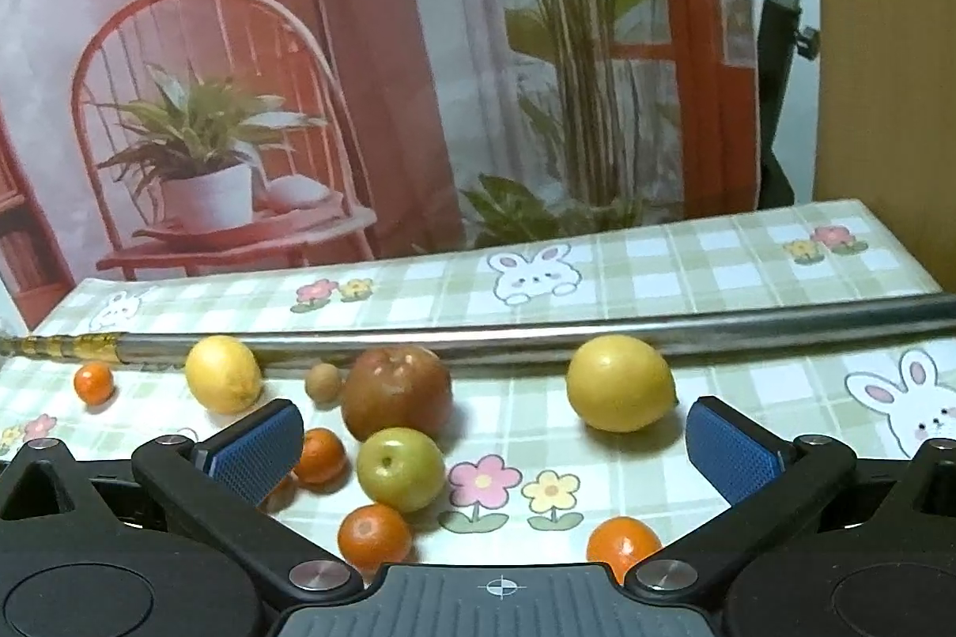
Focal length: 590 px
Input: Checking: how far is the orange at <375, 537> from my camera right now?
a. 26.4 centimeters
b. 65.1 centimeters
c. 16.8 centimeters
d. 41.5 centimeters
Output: a
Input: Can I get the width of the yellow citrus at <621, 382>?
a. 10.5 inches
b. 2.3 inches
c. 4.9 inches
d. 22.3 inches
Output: b
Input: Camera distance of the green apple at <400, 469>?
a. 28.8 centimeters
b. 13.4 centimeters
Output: a
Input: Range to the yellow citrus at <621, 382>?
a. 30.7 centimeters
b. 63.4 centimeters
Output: a
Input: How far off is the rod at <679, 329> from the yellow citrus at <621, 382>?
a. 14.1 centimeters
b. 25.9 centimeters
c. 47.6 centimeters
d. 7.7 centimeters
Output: d
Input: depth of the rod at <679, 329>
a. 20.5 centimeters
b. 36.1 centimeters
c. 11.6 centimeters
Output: b
